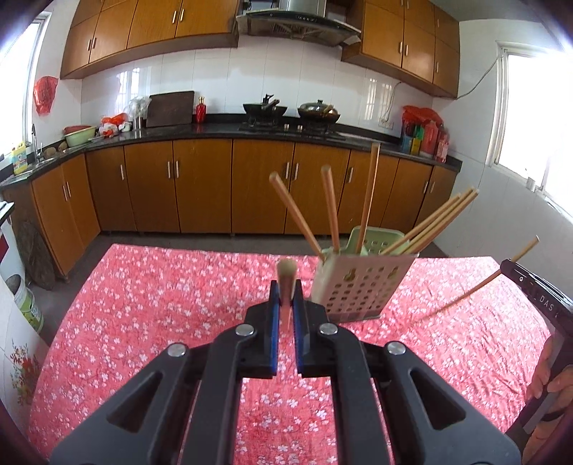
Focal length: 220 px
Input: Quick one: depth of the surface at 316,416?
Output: Maybe 0.2 m.
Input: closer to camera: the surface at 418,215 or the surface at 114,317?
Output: The surface at 114,317 is nearer the lens.
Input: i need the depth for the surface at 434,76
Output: I'd say 1.2 m.
